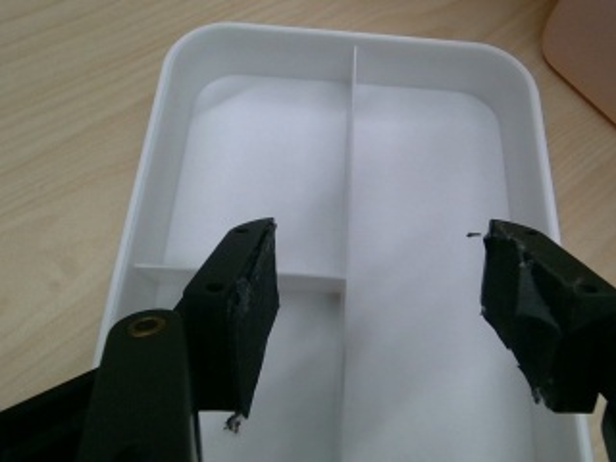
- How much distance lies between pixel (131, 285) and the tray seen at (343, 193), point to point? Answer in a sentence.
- I get 93 mm.
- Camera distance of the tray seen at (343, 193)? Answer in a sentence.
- It's 187 mm away.
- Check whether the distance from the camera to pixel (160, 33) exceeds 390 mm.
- no
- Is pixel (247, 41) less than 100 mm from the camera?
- no
